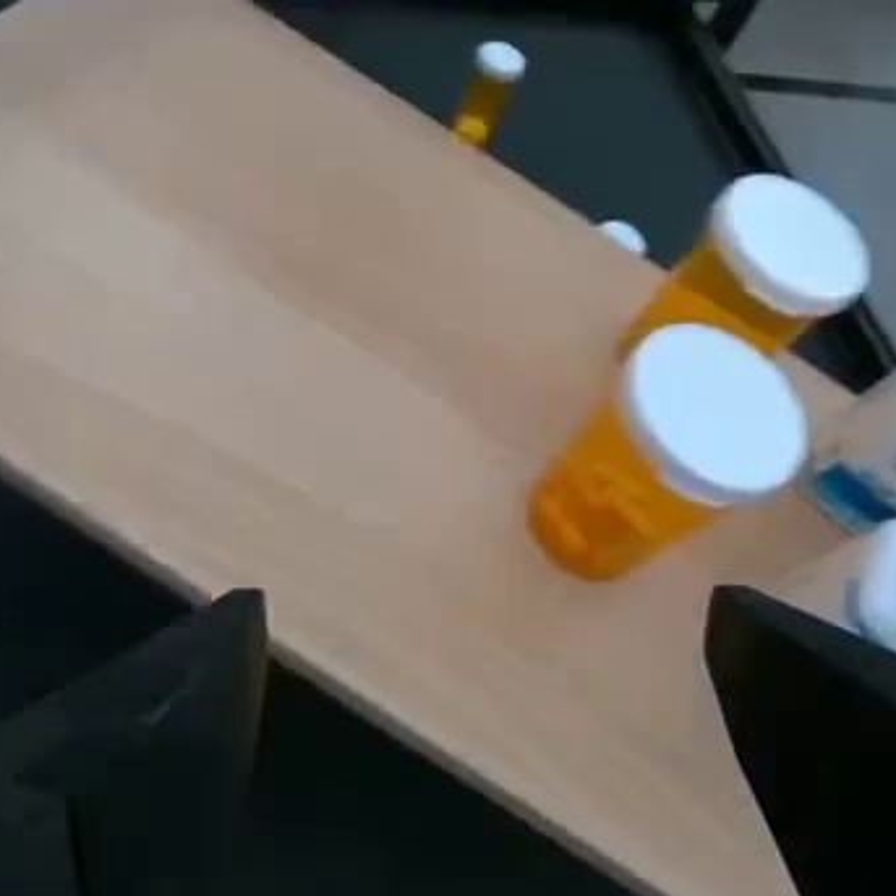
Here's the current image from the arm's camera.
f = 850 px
Should a rope on the white cap near column 709, row 403 be pulled rightwards to centre it in the frame?
(A) no (B) yes
A
After spinning the image a half circle, would the white cap near column 709, row 403 lie left or right of centre?
(A) left (B) right
A
